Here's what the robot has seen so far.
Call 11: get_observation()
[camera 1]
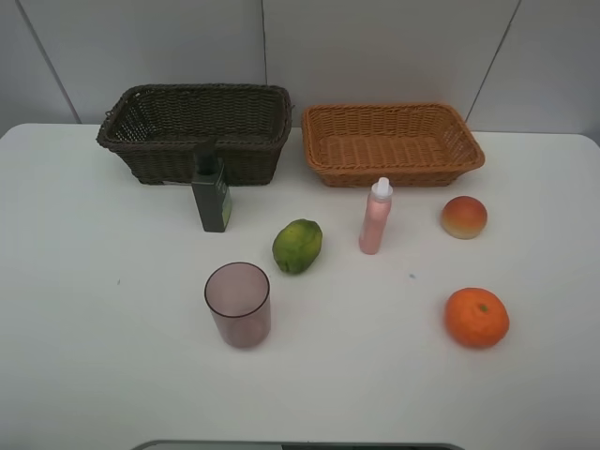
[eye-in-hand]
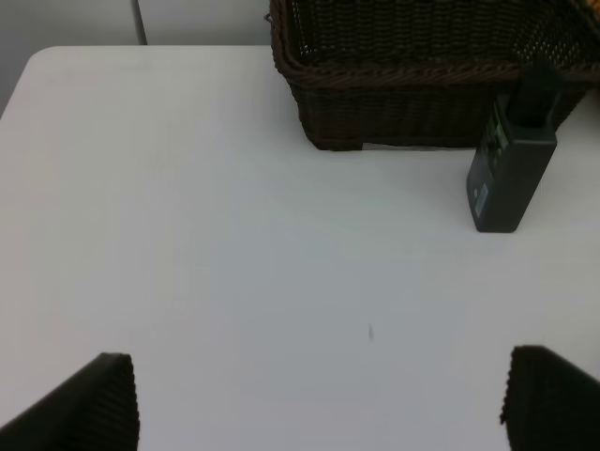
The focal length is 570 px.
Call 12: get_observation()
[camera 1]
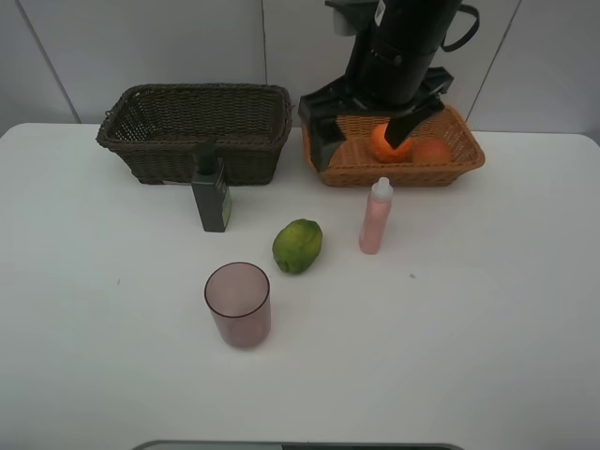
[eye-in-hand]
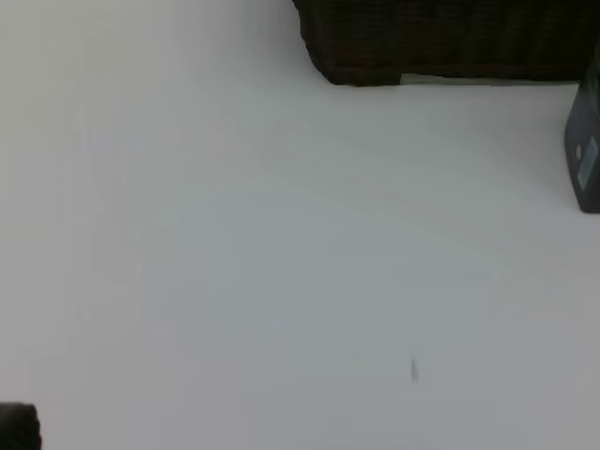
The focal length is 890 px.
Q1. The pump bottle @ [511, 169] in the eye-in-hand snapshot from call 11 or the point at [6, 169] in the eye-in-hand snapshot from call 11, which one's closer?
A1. The pump bottle @ [511, 169] in the eye-in-hand snapshot from call 11.

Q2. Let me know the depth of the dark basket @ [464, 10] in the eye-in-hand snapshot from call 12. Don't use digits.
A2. Forty-eight centimetres.

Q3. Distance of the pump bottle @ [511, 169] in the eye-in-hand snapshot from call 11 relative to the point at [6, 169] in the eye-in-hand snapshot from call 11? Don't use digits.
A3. Forty-three centimetres.

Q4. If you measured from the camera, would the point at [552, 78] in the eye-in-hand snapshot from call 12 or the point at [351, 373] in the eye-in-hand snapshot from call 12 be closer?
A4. The point at [351, 373] in the eye-in-hand snapshot from call 12.

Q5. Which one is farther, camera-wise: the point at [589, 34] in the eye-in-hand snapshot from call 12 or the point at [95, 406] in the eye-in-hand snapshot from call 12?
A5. The point at [589, 34] in the eye-in-hand snapshot from call 12.

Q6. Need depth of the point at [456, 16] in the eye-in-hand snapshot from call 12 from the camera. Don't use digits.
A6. Forty-eight centimetres.

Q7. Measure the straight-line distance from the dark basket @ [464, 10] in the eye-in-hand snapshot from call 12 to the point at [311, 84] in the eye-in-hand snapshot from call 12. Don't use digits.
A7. Ten centimetres.

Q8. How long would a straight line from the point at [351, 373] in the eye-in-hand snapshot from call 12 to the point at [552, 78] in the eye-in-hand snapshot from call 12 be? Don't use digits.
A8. Twenty-four centimetres.

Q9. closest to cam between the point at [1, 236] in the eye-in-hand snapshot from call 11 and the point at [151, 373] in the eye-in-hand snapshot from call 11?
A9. The point at [151, 373] in the eye-in-hand snapshot from call 11.

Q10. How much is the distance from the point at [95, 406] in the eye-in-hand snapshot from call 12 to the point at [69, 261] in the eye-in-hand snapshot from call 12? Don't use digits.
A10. Eight centimetres.

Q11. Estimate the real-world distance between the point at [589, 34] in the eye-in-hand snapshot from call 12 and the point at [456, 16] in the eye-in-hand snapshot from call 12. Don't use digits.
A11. Eight centimetres.

